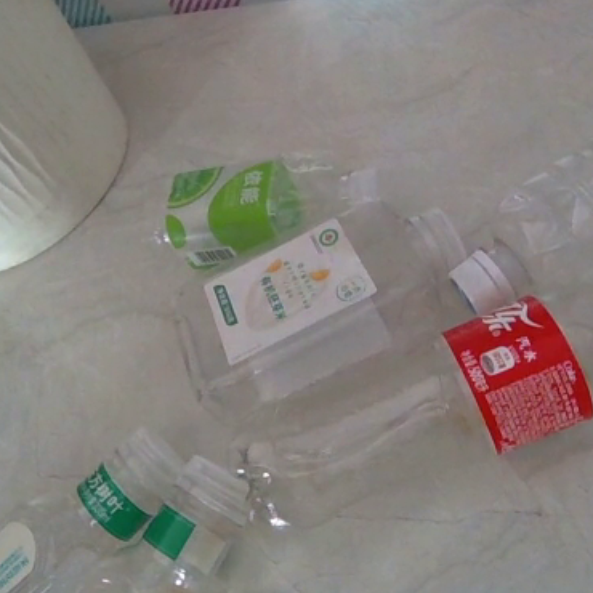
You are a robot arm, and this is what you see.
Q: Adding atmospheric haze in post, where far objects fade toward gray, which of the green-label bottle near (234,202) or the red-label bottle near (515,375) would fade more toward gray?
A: the green-label bottle
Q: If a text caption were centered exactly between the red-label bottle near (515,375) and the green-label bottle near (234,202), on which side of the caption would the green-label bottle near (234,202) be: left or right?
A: left
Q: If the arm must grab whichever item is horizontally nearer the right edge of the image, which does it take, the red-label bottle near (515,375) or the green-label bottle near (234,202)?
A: the red-label bottle
